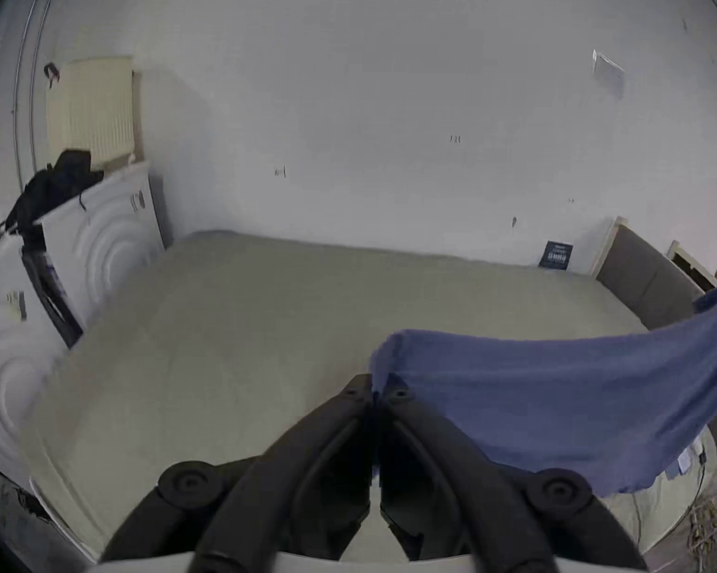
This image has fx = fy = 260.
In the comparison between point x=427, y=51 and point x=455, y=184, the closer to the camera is point x=427, y=51.
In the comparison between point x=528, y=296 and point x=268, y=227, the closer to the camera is point x=528, y=296.
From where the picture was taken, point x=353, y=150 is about 86 cm away.
